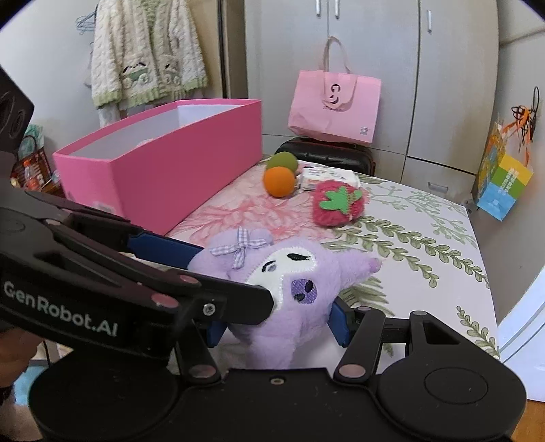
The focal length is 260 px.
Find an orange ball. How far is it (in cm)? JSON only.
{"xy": [279, 180], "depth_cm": 32.2}
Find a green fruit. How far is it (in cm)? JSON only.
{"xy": [282, 158], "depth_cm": 36.0}
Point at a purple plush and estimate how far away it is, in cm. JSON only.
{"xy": [303, 275], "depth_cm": 12.4}
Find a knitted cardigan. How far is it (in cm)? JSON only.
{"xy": [146, 49], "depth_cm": 73.1}
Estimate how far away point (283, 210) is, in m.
0.313
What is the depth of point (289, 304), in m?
0.116
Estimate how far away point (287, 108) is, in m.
0.977
